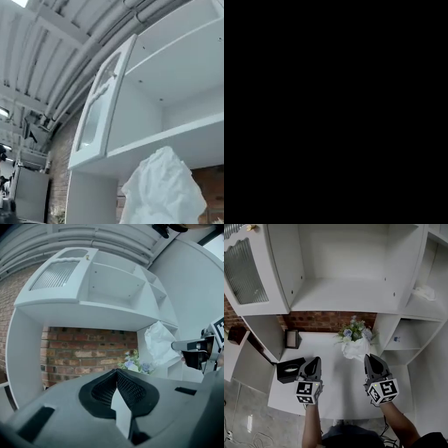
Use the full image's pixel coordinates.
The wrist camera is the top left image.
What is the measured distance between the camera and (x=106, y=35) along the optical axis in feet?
6.024

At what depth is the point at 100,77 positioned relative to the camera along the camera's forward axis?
2.717 ft

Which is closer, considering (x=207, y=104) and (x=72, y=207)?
(x=207, y=104)

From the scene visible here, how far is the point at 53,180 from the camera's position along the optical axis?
2330 mm

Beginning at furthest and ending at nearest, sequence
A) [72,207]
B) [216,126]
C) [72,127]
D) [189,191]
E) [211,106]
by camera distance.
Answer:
1. [72,127]
2. [72,207]
3. [211,106]
4. [216,126]
5. [189,191]

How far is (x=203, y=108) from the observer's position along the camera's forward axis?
456 mm

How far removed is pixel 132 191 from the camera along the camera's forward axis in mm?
135

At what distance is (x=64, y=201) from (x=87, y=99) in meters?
1.322

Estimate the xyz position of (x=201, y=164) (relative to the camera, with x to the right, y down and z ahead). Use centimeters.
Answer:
(24.3, 14.1, 32.6)

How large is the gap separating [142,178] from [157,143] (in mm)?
147

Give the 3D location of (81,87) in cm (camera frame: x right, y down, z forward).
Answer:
(-41.9, -33.9, 215.1)

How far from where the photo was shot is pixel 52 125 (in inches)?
126.45

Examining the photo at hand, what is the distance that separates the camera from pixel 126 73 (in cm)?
55.7

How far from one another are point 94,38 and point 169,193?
1.607 meters

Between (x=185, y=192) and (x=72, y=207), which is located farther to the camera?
(x=72, y=207)

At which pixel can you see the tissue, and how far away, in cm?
(157, 189), 11.0 cm

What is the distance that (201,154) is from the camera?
0.887 feet

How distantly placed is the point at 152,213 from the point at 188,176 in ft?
0.162
